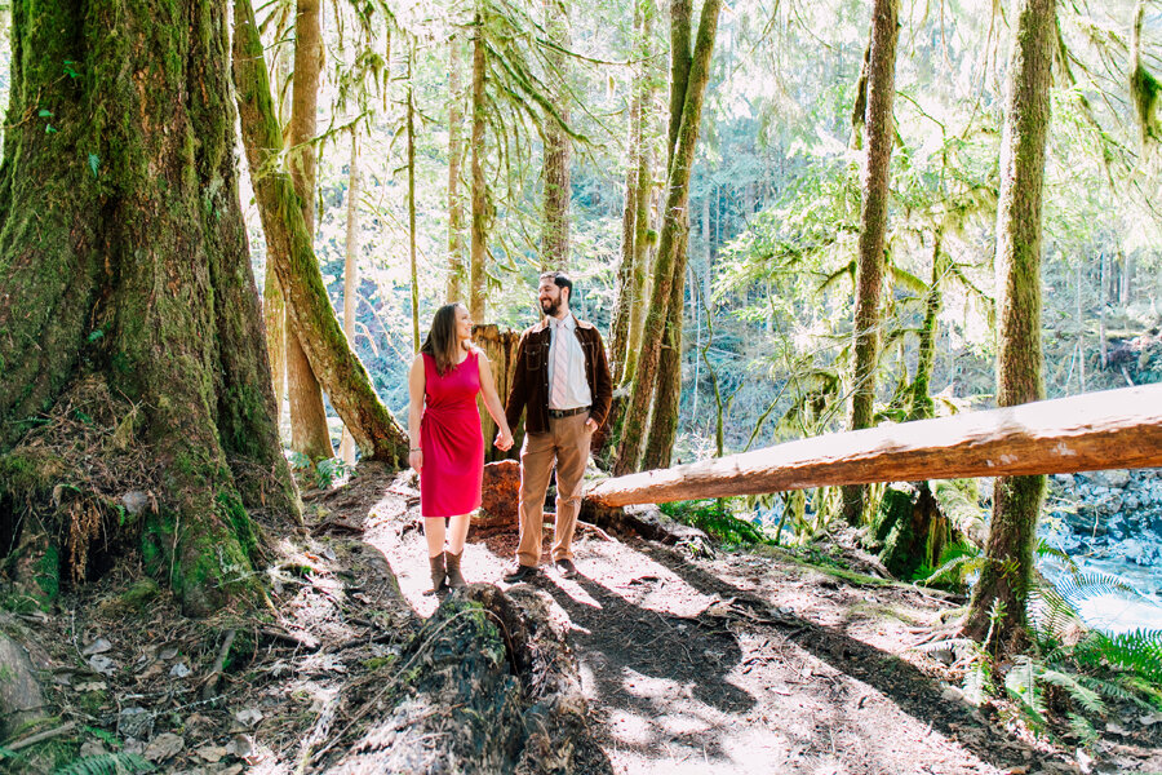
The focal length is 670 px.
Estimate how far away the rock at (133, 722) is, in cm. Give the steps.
Endpoints: (117, 722), (153, 722)
Physical span ≈ 13.6 cm
Span in the image = 153 − 117 = 36 px
Distance = focal length × physical span / span in the image = 670 × 13.6 / 36 = 253.1 cm
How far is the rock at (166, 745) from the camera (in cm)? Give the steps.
Endpoints: (145, 758), (180, 735)
Physical span ≈ 15.6 cm
Span in the image = √((180 − 145)² + (758 − 735)²) = 42 px
Distance = focal length × physical span / span in the image = 670 × 15.6 / 42 = 248.9 cm
